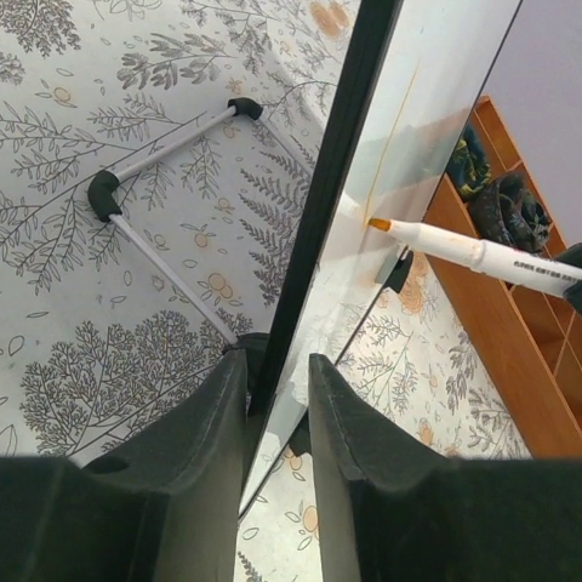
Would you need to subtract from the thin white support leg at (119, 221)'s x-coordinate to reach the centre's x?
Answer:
No.
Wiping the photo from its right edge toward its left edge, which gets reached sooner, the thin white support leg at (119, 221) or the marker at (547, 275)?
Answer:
The marker.
